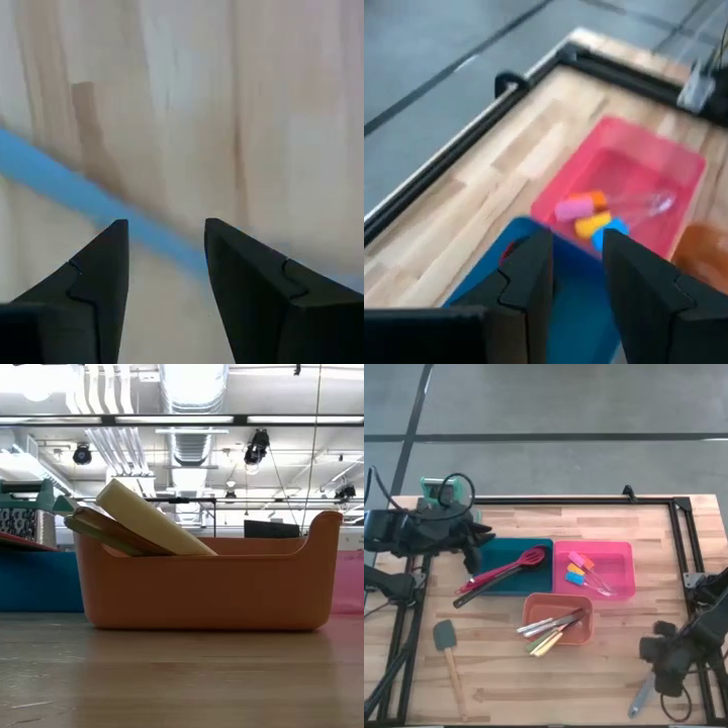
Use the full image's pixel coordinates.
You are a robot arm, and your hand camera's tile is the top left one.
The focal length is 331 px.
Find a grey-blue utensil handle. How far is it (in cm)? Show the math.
Position in the image: (39, 177)
Endpoints: (68, 207), (86, 177)
Size in the image = sqrt((86 - 68)^2 + (207 - 177)^2) = 35 px
Real size: about 1.9 cm
Depth = focal length * real size / size in the image = 331 * 1.9 / 35 = 18.0 cm
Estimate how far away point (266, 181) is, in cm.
16.5
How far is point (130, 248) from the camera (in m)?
0.189
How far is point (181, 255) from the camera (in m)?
0.175
